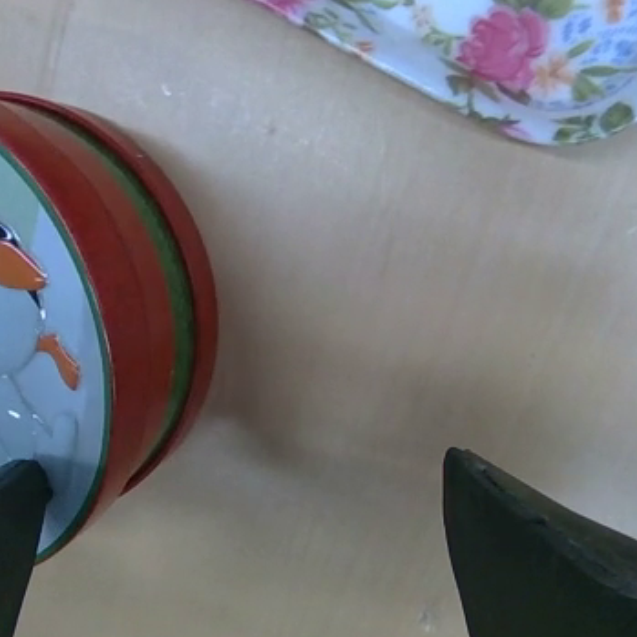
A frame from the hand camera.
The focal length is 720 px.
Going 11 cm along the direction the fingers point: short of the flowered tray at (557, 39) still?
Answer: no
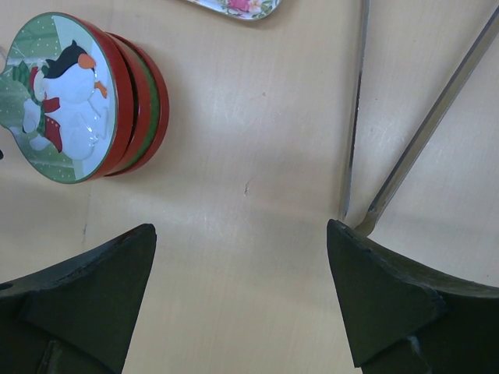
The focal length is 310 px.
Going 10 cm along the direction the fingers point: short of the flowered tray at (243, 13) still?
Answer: yes
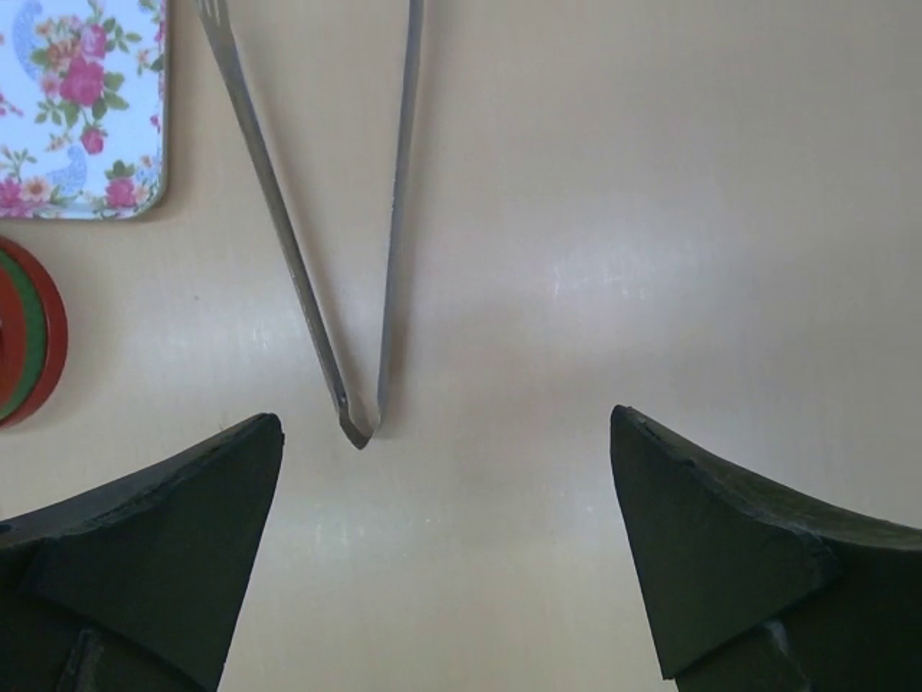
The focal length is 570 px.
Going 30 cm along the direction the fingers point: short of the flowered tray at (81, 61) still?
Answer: no
